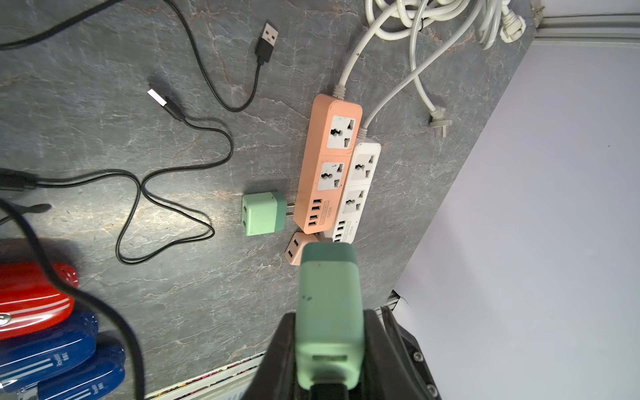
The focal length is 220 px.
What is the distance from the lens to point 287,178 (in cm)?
27.8

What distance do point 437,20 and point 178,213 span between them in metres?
0.37

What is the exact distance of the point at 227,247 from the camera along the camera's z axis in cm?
27.5

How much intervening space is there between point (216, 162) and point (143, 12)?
0.11 metres

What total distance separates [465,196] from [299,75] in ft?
1.77

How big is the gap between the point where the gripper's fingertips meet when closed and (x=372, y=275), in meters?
0.48

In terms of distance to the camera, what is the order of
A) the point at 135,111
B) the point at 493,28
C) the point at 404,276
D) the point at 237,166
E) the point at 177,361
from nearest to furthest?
the point at 135,111 < the point at 237,166 < the point at 493,28 < the point at 177,361 < the point at 404,276

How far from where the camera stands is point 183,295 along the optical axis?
0.27 meters

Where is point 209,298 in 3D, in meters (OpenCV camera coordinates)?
(-0.148, 0.124, 0.295)

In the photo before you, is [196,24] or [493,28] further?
[493,28]

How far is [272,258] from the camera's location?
0.33 m

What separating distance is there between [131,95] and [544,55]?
0.73 meters

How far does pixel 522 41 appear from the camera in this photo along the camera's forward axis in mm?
444

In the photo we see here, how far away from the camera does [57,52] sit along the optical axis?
0.462 feet

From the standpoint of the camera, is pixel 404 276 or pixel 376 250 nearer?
pixel 376 250

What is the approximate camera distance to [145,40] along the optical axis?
0.522 feet

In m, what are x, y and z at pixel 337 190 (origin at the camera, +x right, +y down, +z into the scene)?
(0.019, -0.008, 0.291)

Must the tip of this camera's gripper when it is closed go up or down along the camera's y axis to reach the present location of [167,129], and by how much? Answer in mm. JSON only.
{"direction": "up", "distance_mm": 104}

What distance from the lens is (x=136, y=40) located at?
0.16 m

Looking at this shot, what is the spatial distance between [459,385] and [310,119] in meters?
0.74

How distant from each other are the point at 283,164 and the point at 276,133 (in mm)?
36

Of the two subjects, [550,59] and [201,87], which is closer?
[201,87]

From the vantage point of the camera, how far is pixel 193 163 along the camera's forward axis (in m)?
0.21

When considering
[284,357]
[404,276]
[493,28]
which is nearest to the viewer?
[284,357]

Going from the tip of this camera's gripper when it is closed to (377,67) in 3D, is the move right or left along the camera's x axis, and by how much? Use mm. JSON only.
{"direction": "right", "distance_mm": 68}

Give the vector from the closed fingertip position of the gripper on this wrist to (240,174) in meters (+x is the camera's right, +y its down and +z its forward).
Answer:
(-0.089, -0.074, 0.146)

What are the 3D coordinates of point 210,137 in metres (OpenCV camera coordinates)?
(-0.105, -0.053, 0.210)
